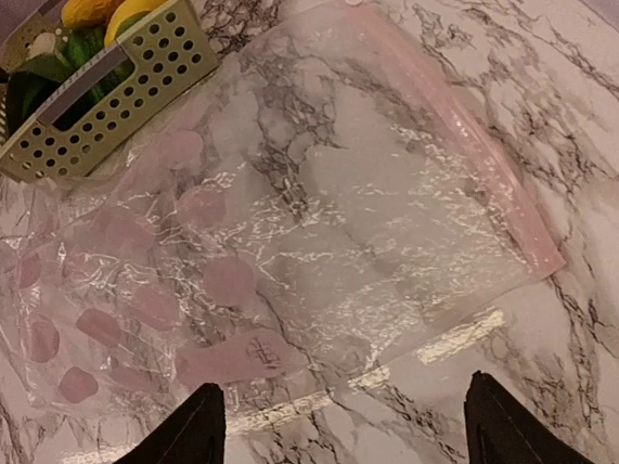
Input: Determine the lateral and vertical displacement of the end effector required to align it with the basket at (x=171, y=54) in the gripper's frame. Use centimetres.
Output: Left 13.0 cm / up 8.8 cm.
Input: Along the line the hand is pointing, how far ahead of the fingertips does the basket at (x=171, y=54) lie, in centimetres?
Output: About 22.4 cm.
